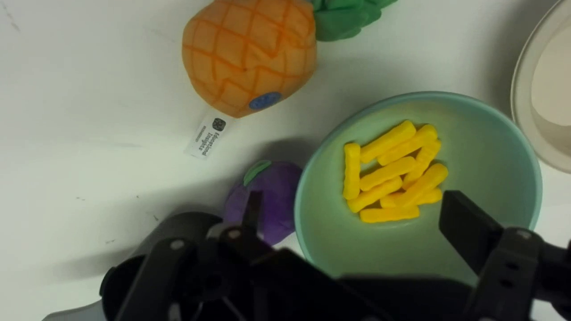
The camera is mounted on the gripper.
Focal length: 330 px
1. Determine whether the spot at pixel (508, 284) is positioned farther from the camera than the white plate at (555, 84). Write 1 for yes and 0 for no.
0
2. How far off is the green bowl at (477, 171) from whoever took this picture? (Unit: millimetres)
267 mm
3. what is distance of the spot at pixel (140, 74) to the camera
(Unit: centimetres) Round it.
29 cm
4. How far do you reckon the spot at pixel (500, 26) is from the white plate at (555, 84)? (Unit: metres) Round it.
0.07 m
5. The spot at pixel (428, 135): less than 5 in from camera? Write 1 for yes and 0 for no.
0
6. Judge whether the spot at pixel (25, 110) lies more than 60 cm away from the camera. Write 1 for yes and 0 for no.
0
